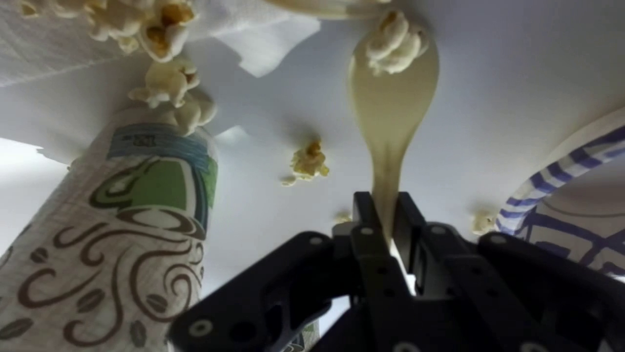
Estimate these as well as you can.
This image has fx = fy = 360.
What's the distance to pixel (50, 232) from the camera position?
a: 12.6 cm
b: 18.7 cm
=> a: 12.6 cm
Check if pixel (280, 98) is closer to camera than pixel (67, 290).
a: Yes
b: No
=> b: No
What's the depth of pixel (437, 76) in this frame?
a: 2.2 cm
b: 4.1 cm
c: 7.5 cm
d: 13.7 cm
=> d: 13.7 cm
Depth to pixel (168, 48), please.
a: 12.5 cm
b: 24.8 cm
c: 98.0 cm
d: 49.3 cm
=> a: 12.5 cm
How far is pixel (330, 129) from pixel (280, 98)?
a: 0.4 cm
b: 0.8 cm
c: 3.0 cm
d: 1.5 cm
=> c: 3.0 cm
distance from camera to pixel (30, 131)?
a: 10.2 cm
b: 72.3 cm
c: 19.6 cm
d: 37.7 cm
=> c: 19.6 cm
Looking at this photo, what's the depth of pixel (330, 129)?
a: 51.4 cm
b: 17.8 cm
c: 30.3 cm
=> b: 17.8 cm
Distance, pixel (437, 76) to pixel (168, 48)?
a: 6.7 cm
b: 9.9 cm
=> b: 9.9 cm
